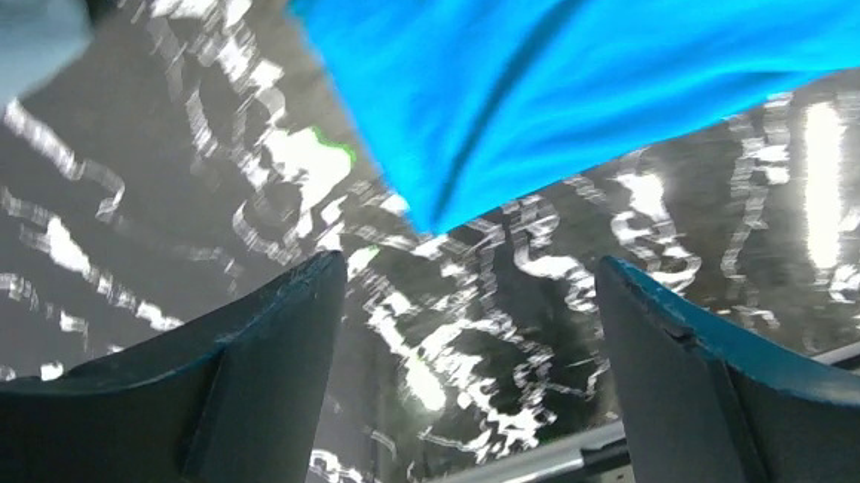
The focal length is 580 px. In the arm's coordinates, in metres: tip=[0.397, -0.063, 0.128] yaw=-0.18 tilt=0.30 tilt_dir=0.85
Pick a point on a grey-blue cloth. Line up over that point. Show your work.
Grey-blue cloth: at (45, 18)
Going straight down, the gripper lands at: (430, 84)
Gap right in the image ≈ -0.124 m
Gap up in the image ≈ 0.040 m
Image right, in the arm's axes = (cos(yaw), sin(yaw)) = (cos(-0.18), sin(-0.18)) = (0.984, -0.179)
Image up, in the arm's axes = (-sin(yaw), cos(yaw)) = (0.179, 0.984)
Move = gap right * image right + gap up * image up = -0.124 * (0.984, -0.179) + 0.040 * (0.179, 0.984) = (-0.115, 0.062) m
New position = tip + move = (0.397, -0.063) + (-0.115, 0.062) = (0.282, -0.001) m
Distance to move = sqrt((-0.115)^2 + 0.062^2) = 0.131 m
Lined up before the move (within 0.02 m)? 0.131 >= 0.02, so no
